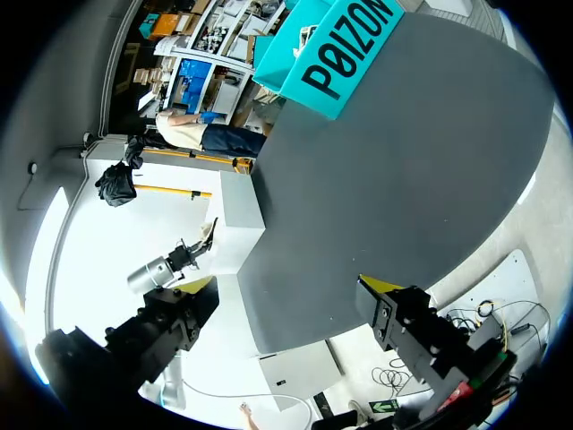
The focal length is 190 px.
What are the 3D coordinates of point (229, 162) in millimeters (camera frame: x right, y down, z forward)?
(-762, -665, 2331)

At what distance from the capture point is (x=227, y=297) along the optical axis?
1.511m

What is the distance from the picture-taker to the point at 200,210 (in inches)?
77.92

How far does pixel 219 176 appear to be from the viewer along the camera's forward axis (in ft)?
2.331

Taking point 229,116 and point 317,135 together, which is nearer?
point 317,135

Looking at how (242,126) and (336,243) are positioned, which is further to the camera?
(242,126)

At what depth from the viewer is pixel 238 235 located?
0.619 meters

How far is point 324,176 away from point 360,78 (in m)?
0.254

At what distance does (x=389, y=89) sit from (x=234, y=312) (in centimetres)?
175.4

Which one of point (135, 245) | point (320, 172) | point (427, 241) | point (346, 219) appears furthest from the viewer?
point (135, 245)

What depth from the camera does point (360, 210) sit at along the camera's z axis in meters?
0.333

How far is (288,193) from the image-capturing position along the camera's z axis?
54.0 centimetres

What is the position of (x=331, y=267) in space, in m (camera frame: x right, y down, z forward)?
(0.093, 0.114, 0.379)

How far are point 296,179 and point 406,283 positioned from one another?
1.240 ft

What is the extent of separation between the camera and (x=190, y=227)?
1796 mm

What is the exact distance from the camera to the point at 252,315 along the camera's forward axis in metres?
0.690

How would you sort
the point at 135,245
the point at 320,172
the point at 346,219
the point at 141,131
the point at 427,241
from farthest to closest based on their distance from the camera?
the point at 141,131 → the point at 135,245 → the point at 320,172 → the point at 346,219 → the point at 427,241

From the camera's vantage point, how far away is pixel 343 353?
111.0 centimetres

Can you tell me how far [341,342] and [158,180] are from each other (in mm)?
2517

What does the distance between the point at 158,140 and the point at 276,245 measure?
6.764 ft

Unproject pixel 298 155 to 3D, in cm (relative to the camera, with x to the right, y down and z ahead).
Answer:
(3.1, -16.4, 51.8)

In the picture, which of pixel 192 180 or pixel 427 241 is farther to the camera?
pixel 192 180

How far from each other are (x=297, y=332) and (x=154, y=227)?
180.4 cm
